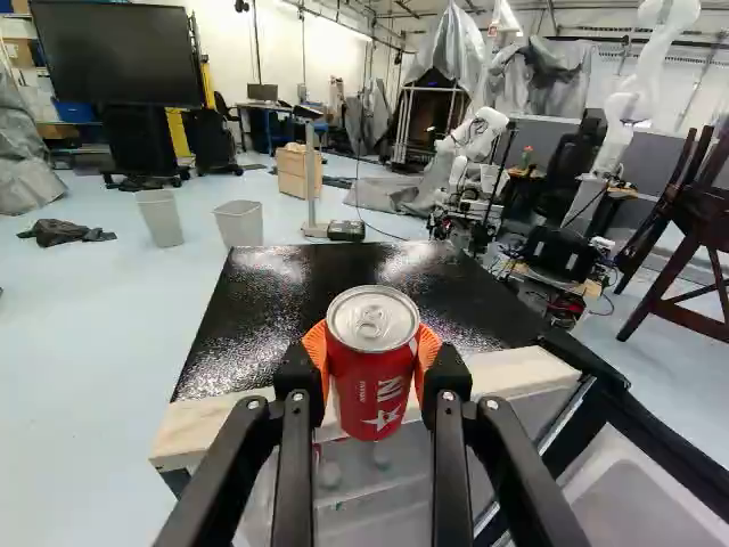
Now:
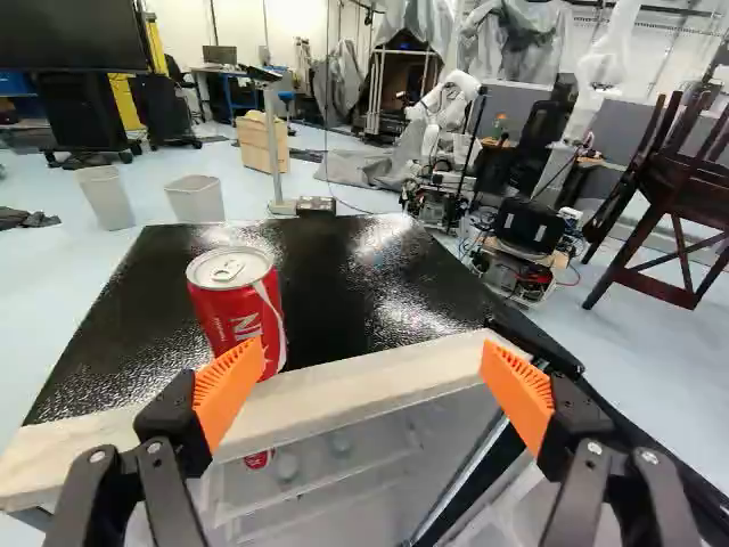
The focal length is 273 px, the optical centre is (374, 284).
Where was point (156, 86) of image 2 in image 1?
[206, 119]
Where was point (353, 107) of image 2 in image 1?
[381, 139]
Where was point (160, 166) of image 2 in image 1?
[206, 191]
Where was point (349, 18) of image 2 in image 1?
[379, 59]
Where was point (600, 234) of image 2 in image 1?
[634, 264]
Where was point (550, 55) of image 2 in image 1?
[577, 90]
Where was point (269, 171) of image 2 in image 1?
[303, 197]
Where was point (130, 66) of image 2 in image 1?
[185, 102]
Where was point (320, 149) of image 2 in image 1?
[350, 177]
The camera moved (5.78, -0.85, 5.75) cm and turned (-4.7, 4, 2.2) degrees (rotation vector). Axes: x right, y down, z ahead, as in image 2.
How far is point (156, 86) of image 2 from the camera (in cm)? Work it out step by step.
Same point in image 1: (206, 119)
Lens distortion: small
With the camera's turn undone = (206, 119) rotated by (4.7, -4, -2.2) degrees = (160, 85)
Disparity in x = 160 − 156 = 4 px, too small to triangulate
Depth by eye ≈ 348.3 cm
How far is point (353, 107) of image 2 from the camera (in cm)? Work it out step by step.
Same point in image 1: (381, 139)
Lens distortion: small
With the camera's turn undone = (381, 139) rotated by (4.7, -4, -2.2) degrees = (355, 109)
Disparity in x = 355 − 353 = 2 px, too small to triangulate
Depth by eye ≈ 700.2 cm
